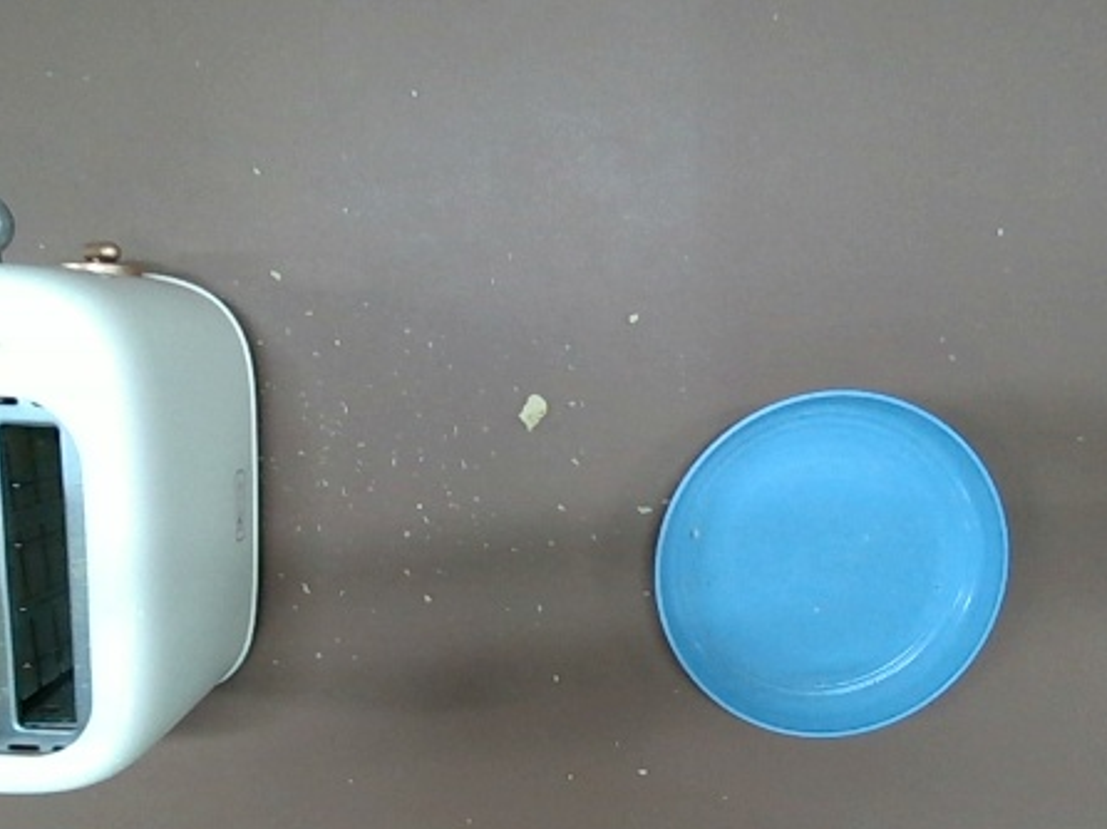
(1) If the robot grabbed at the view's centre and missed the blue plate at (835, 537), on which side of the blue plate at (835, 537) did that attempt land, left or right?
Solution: Left.
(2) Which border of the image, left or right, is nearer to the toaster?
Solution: Left.
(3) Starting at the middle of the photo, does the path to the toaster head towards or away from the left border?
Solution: Towards.
